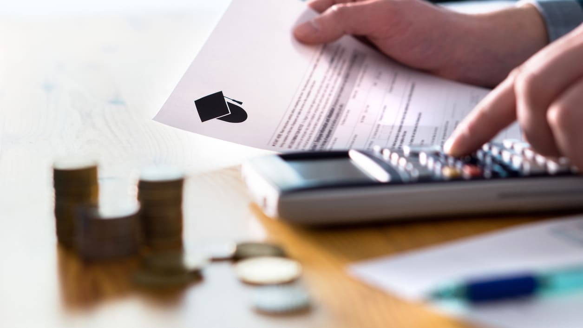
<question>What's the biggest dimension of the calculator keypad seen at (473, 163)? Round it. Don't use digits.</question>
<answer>Ten centimetres</answer>
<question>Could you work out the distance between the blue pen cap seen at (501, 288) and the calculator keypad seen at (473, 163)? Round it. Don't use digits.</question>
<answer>Sixteen centimetres</answer>
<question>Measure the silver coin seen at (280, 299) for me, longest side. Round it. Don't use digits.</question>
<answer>Two centimetres</answer>
